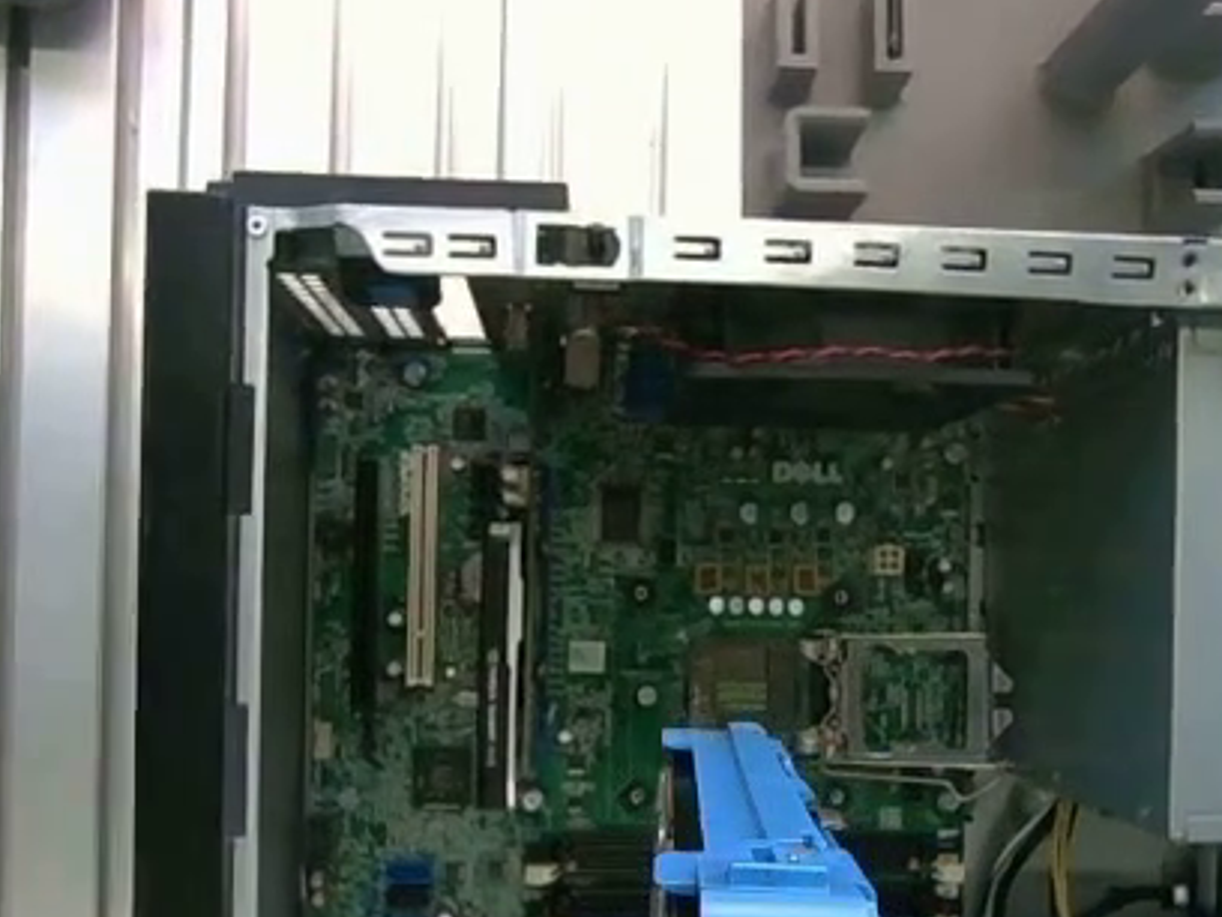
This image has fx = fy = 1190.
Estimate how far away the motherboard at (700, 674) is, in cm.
43.0
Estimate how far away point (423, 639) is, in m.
0.420
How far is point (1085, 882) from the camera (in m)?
0.465
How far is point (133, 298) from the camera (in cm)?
44.5
